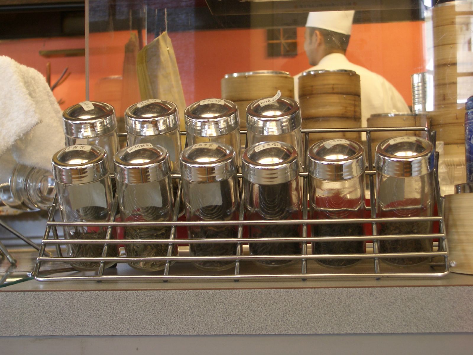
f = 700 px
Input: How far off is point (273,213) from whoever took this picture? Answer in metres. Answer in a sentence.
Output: Seen from the camera, point (273,213) lies at a depth of 1.30 m.
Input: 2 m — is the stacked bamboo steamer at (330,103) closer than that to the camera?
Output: yes
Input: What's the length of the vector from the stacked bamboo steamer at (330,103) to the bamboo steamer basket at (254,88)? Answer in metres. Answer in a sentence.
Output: As the crow flies, the stacked bamboo steamer at (330,103) to the bamboo steamer basket at (254,88) is 0.18 m.
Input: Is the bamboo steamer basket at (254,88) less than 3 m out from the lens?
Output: yes
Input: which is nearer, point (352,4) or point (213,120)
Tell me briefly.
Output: Depth-wise, of point (352,4) and point (213,120), the nearer is point (213,120).
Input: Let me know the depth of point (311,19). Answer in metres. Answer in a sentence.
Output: From where the picture was taken, point (311,19) is about 1.75 m away.
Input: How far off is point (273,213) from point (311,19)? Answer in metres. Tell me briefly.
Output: Straight-line distance, point (311,19) to point (273,213): 0.66 m.
